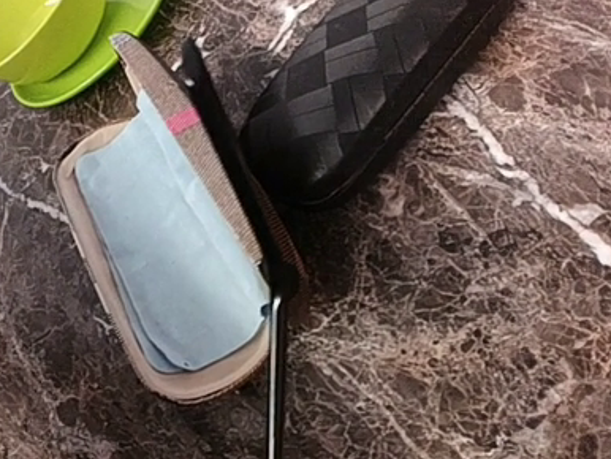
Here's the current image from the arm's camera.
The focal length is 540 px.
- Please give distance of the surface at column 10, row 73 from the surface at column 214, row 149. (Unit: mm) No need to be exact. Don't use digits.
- Two hundred ten millimetres.
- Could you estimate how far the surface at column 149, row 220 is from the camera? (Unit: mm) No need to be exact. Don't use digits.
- Two hundred forty-seven millimetres.
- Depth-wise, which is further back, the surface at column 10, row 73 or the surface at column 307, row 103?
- The surface at column 10, row 73.
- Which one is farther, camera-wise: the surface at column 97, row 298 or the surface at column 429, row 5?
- The surface at column 97, row 298.
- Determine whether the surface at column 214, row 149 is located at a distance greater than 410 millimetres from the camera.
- No.
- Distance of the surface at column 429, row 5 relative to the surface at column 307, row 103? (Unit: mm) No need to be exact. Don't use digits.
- Sixty-two millimetres.
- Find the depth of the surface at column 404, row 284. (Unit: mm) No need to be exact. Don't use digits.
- Two hundred four millimetres.
